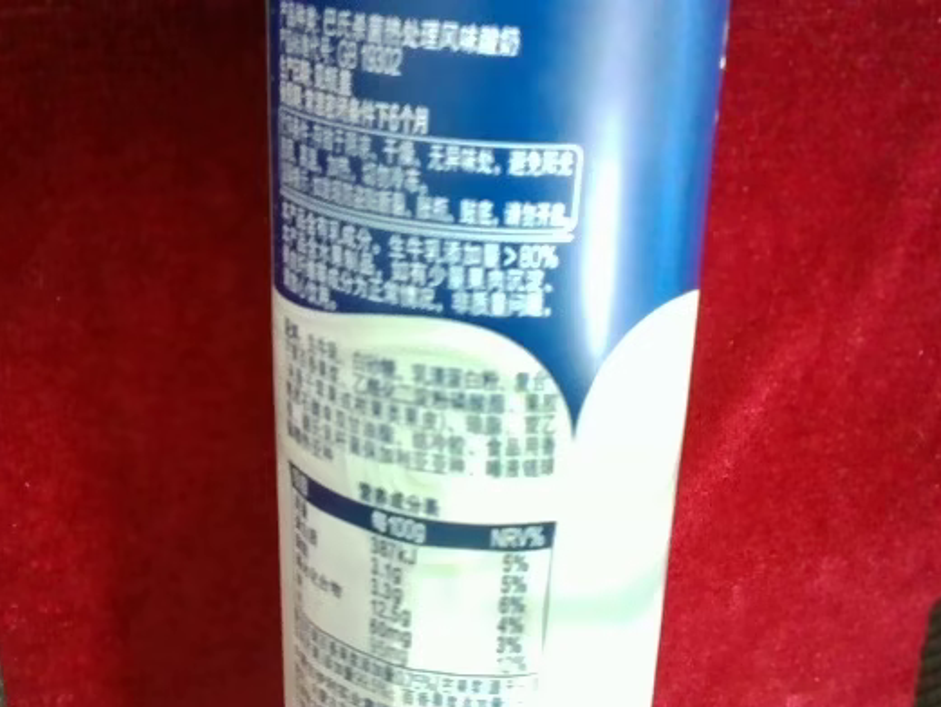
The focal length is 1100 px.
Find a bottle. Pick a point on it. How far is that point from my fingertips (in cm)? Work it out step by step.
Where the fingertips would meet: at (462, 692), depth ≈ 12.0 cm
Bottle: at (492, 163), depth ≈ 10.1 cm
Ahead = object depth - fingertip depth = 10.1 - 12.0 = -1.9 cm
Right of the fingertips ≈ 0.2 cm
Down from the fingertips ≈ -5.3 cm
Distance = √(ahead² + right² + down²) = √((-1.9)² + 0.2² + (-5.3)²) = 5.6 cm
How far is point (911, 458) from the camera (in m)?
0.209
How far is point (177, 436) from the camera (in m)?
0.148
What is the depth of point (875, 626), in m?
0.226
